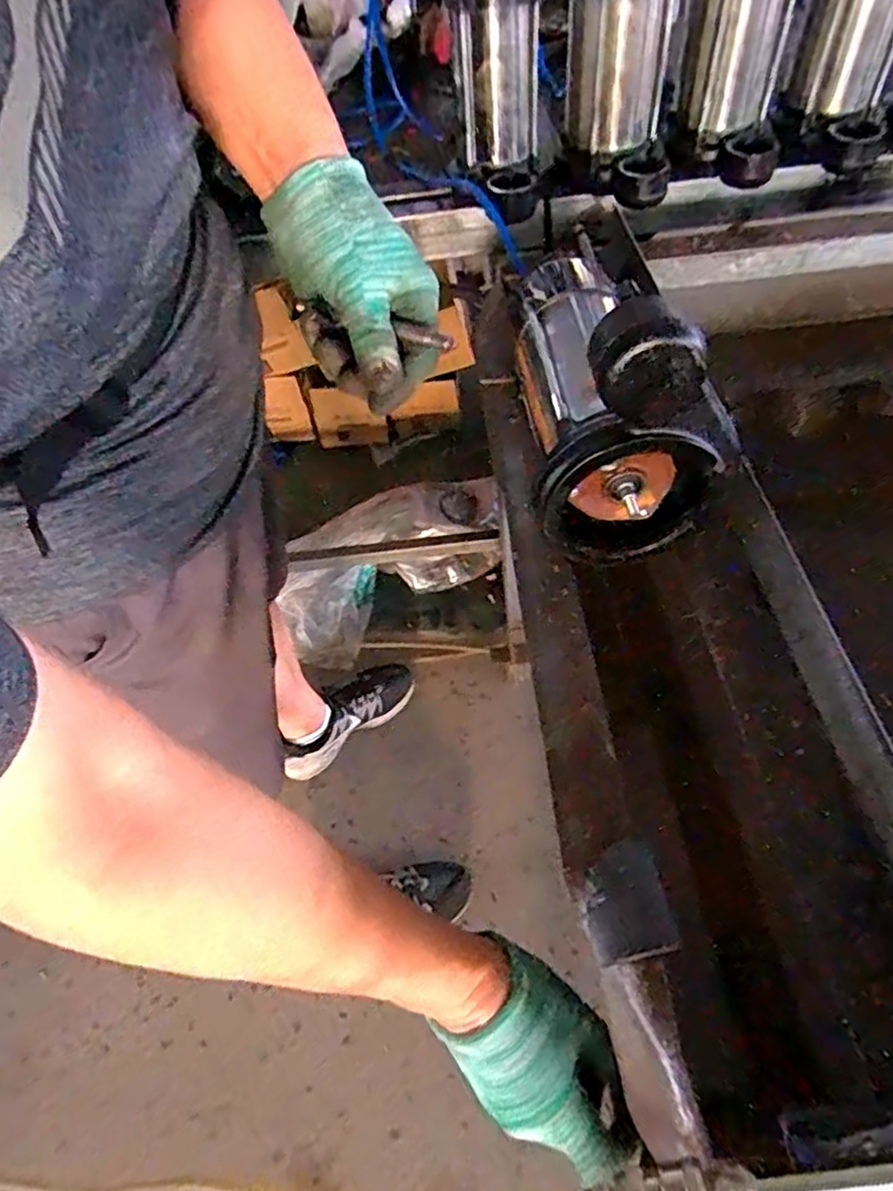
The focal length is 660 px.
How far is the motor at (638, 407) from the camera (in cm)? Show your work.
Opposite edges: (580, 254), (629, 560)
Physical size ≈ 20.6 cm
Size in pixels = √((629 - 580)² + (560 - 254)²) = 310 px
Distance = focal length × physical size / size in pixels = 660 × 20.6 / 310 = 43.9 cm
